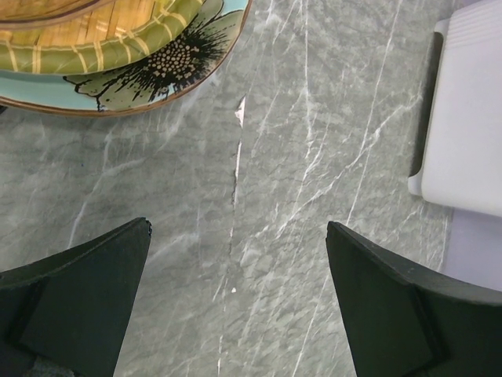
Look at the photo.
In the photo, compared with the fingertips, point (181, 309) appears lower.
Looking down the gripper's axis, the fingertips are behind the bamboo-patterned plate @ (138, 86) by 0.051 m.
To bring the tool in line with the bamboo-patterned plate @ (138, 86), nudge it left.
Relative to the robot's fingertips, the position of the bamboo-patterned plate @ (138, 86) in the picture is higher.
